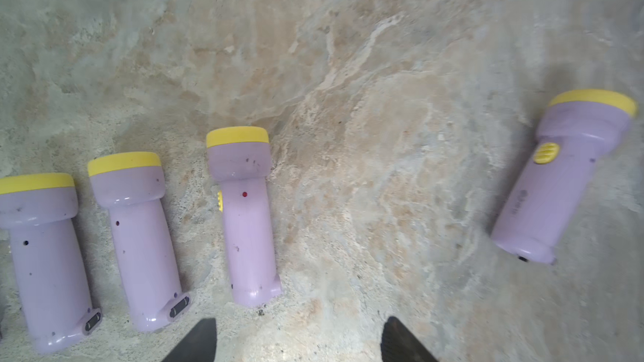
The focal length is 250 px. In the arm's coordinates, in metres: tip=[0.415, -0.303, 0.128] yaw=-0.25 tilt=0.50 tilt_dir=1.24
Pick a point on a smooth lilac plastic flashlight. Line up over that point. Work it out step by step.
Smooth lilac plastic flashlight: at (239, 146)
Spot straight below the gripper: (294, 254)
Gap right in the picture ≈ -0.036 m
Gap up in the picture ≈ 0.077 m
Picture right, in the arm's axes = (cos(yaw), sin(yaw)) = (cos(-0.25), sin(-0.25)) = (0.969, -0.247)
Picture up, in the arm's axes = (-sin(yaw), cos(yaw)) = (0.247, 0.969)
Move = gap right × picture right + gap up × picture up = -0.036 × (0.969, -0.247) + 0.077 × (0.247, 0.969) = (-0.016, 0.084) m
Goal = tip + move = (0.415, -0.303) + (-0.016, 0.084) = (0.399, -0.219) m
Length of the move = √((-0.016)² + 0.084²) = 0.086 m
Lined up before the move (within 0.02 m)? 0.086 ≥ 0.02, so no
